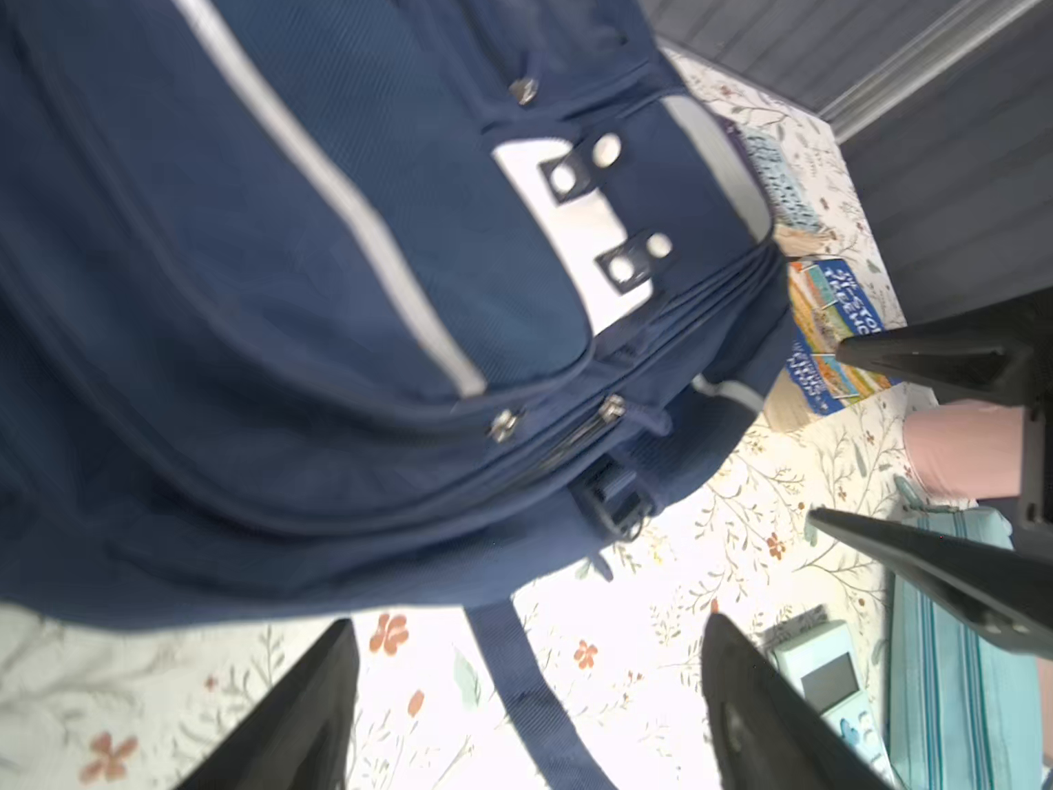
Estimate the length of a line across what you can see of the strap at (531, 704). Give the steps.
Physical size ≈ 2.3 cm
Edge pixels: (509, 717), (553, 692)
Size in pixels = √((553 − 509)² + (717 − 692)²) = 51 px
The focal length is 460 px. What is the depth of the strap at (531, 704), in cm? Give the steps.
Distance from the camera = focal length × physical size ÷ size in pixels = 460 × 2.3 ÷ 51 = 20.7 cm
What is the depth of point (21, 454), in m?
0.11
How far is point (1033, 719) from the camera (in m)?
0.32
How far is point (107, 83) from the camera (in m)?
0.14
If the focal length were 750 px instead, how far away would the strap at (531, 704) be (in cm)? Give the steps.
Distance from the camera = focal length × physical size ÷ size in pixels = 750 × 2.3 ÷ 51 = 33.8 cm
